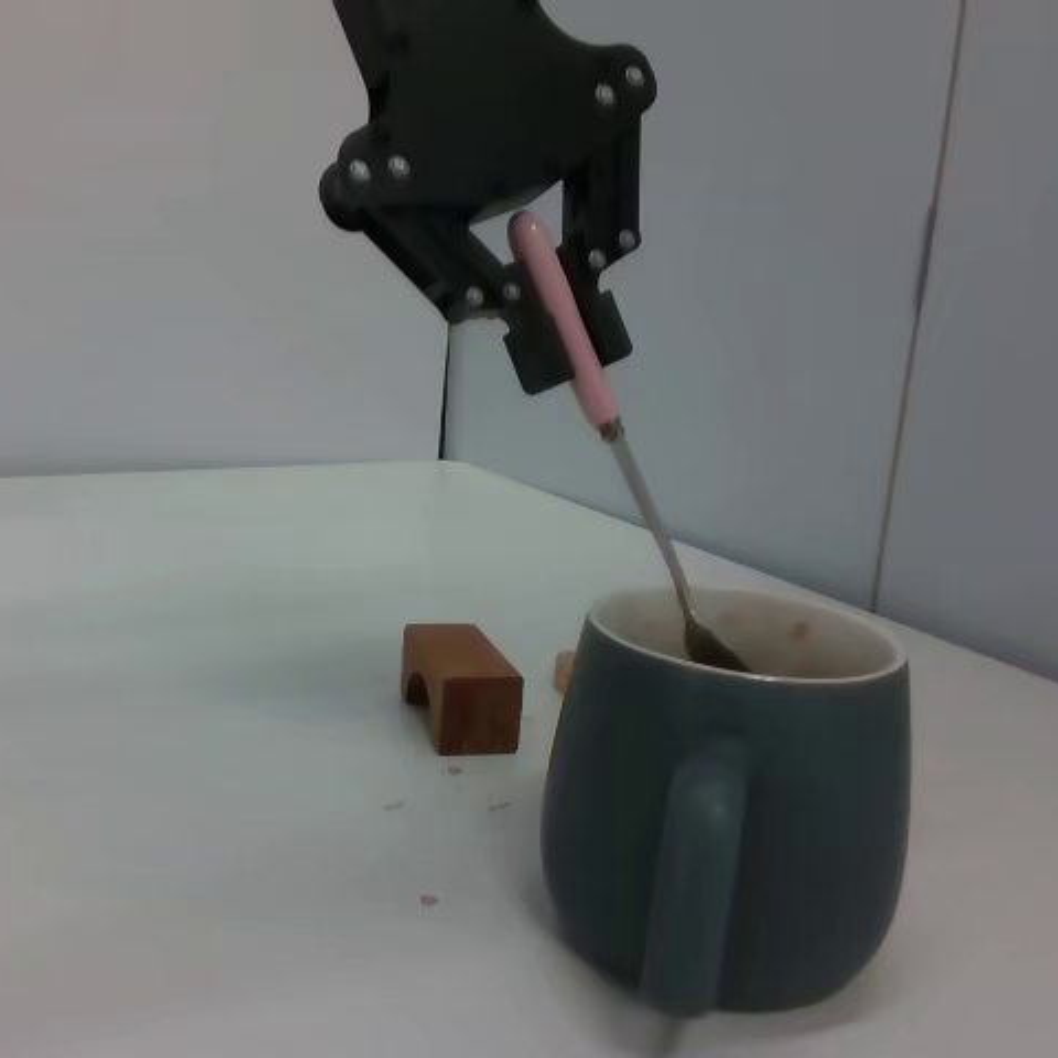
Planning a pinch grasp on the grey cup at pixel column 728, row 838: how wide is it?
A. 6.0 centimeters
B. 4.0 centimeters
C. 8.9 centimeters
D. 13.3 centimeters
C

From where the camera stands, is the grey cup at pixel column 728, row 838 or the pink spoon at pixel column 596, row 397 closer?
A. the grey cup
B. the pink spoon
A

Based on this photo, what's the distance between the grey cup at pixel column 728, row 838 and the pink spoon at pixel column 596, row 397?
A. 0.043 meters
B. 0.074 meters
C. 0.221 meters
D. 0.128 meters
D

